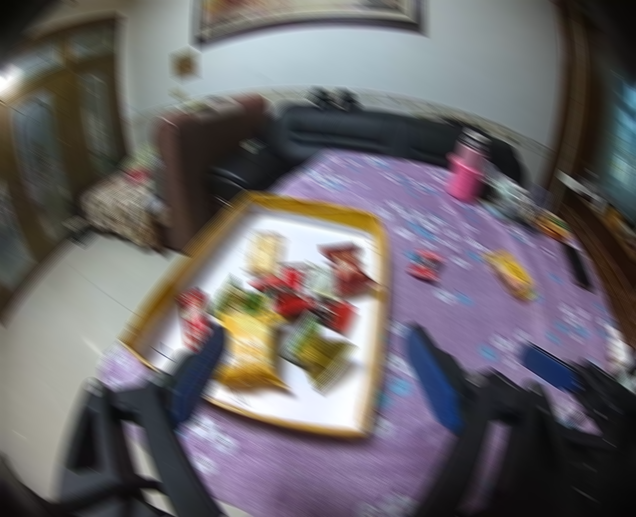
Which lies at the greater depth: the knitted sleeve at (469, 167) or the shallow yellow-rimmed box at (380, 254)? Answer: knitted sleeve
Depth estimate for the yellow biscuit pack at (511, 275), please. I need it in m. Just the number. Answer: 0.300
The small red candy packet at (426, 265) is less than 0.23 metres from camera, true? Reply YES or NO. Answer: NO.
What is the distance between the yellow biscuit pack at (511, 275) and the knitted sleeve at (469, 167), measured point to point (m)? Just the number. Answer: 0.309
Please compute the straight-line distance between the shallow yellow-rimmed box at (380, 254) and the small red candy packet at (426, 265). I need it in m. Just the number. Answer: 0.074
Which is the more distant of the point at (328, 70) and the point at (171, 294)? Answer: point at (328, 70)
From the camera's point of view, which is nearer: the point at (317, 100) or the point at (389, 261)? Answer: point at (389, 261)
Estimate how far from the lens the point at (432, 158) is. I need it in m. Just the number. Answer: 1.298
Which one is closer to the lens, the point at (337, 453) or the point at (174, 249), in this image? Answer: point at (337, 453)
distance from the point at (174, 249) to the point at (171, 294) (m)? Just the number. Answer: 1.462
